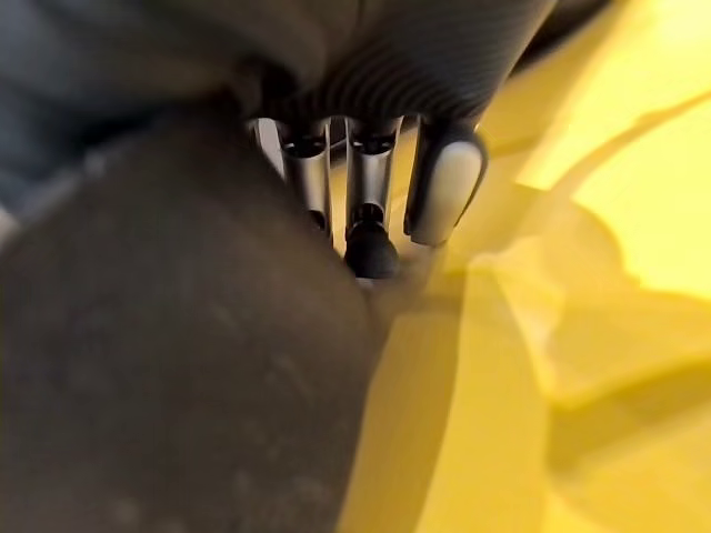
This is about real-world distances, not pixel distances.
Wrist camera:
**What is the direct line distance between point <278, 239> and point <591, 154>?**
~5 inches

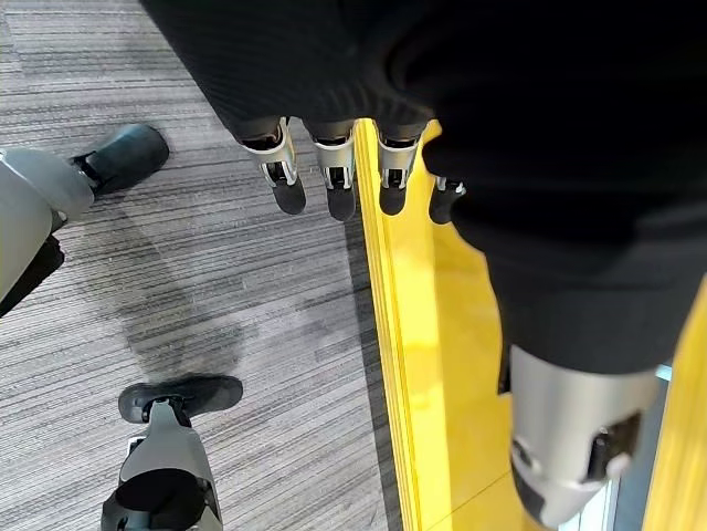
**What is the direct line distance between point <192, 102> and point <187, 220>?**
~7 inches

